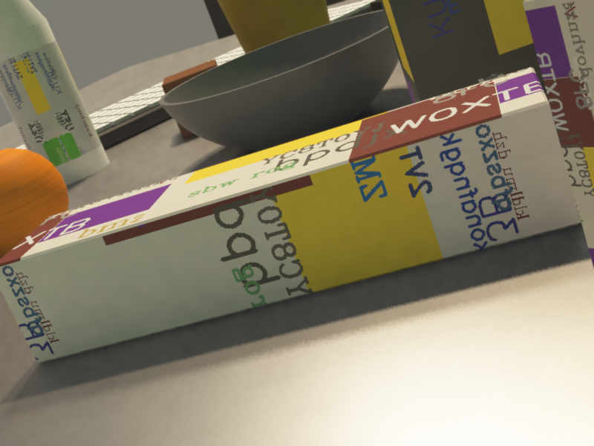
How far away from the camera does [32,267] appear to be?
0.284 metres

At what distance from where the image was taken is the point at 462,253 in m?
0.258

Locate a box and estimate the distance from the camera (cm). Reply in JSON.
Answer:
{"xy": [295, 219], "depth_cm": 26.3}

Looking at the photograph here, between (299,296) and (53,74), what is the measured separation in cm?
37.6

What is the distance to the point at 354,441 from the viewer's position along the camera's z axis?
0.616 ft

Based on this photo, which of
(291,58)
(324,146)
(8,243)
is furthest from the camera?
(291,58)

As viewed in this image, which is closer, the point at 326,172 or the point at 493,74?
the point at 326,172

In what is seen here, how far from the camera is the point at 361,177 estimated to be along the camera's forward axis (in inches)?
10.01

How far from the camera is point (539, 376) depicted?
186 mm

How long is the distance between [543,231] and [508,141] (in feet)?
0.097

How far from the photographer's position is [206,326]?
0.277 metres

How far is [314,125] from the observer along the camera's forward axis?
44.7cm

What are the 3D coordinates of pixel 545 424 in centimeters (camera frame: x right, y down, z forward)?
(4.9, 4.0, 17.0)

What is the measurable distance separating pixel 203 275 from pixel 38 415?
0.065m

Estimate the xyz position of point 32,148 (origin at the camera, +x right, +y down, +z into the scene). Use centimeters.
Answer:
(-18.4, -5.2, 59.8)

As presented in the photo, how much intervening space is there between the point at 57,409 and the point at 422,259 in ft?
0.391

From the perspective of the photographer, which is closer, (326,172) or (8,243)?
(326,172)

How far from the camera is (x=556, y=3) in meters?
0.174
